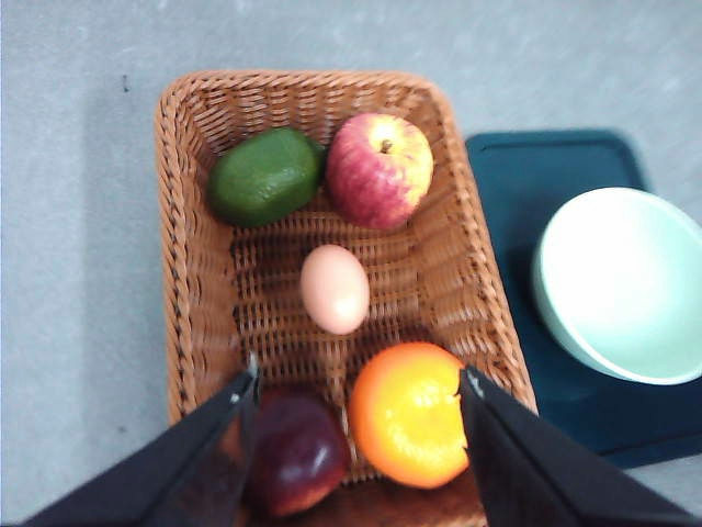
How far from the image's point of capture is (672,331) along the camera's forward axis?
1.201ft

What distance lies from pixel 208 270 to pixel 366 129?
0.133m

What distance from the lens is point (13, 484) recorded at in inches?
11.15

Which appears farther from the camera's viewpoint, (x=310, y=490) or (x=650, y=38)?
(x=650, y=38)

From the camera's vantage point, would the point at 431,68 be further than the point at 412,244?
Yes

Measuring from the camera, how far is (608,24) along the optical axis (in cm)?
51.2

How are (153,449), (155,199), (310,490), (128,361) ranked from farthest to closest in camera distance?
(155,199)
(128,361)
(310,490)
(153,449)

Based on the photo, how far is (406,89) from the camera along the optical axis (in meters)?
0.356

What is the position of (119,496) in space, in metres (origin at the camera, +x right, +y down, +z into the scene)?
(-0.037, 0.035, 0.075)

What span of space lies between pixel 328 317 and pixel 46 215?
0.206 metres

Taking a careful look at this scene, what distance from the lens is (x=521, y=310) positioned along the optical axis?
15.00 inches

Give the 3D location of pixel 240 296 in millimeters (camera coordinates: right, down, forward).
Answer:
(-83, 23, 334)

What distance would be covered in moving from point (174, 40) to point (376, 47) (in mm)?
169

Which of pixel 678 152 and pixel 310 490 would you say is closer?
pixel 310 490

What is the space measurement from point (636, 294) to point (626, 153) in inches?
5.33

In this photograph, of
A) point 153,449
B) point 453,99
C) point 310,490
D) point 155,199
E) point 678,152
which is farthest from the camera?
point 678,152

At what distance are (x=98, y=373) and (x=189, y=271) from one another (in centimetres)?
9.6

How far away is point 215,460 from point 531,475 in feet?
0.189

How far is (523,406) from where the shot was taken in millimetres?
105

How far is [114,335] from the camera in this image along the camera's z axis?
321 millimetres

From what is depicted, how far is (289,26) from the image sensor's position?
43.3 centimetres

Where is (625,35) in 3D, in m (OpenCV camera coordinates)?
(0.266, -0.232, 0.512)

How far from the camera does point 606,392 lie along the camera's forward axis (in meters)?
0.372
